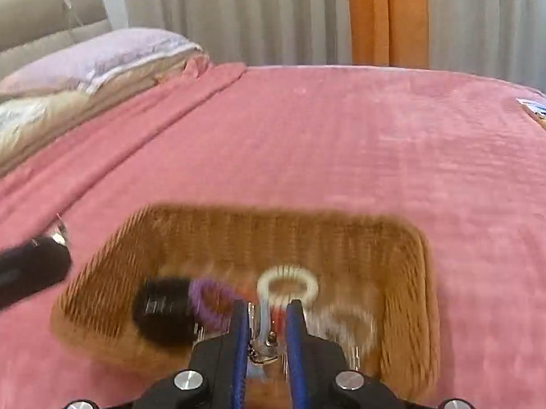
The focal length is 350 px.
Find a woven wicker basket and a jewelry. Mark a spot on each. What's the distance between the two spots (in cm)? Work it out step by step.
Woven wicker basket: at (372, 262), depth ≈ 31.6 cm
Jewelry: at (287, 273), depth ≈ 32.5 cm
Difference in the image plane ≈ 8.0 cm
Depth difference = 32.5 - 31.6 = 0.9 cm
Distance = sqrt(difference in the image plane^2 + depth difference^2) = sqrt(8.0^2 + 0.9^2) = 8.1 cm
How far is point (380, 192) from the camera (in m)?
0.454
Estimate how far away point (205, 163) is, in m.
0.583
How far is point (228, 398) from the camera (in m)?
0.077
